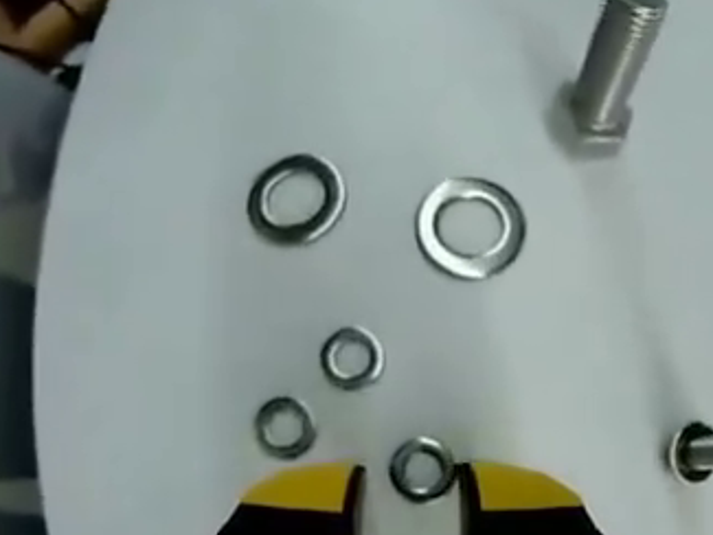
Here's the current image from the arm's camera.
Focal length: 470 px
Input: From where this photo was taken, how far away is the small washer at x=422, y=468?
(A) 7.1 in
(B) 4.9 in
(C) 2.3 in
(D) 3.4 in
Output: (B) 4.9 in
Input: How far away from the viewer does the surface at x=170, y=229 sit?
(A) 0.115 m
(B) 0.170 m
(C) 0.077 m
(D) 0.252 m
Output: (B) 0.170 m
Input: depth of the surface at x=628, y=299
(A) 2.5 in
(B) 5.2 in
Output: (B) 5.2 in
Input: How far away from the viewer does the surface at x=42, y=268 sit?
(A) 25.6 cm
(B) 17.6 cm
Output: (B) 17.6 cm
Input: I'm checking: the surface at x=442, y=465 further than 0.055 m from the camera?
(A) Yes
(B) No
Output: (A) Yes
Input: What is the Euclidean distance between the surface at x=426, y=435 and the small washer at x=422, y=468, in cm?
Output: 1.0 cm
